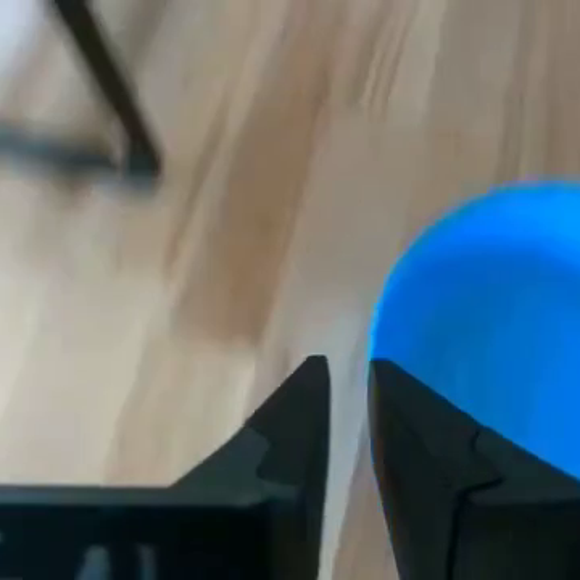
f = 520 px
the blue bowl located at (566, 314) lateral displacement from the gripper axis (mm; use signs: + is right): +82
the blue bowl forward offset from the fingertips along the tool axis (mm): 78
